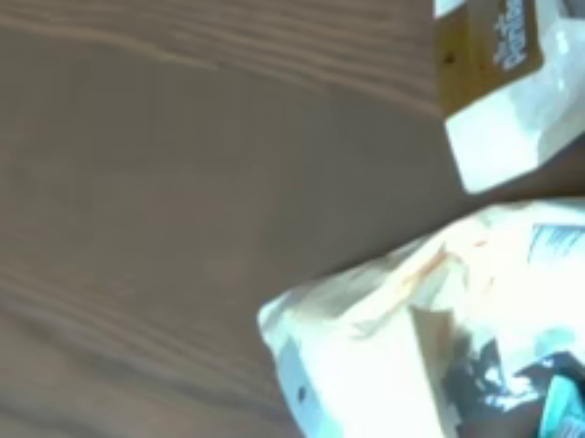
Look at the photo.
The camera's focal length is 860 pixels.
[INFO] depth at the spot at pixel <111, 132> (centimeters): 55
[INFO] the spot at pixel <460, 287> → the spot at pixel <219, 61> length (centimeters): 22
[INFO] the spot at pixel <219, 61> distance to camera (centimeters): 54
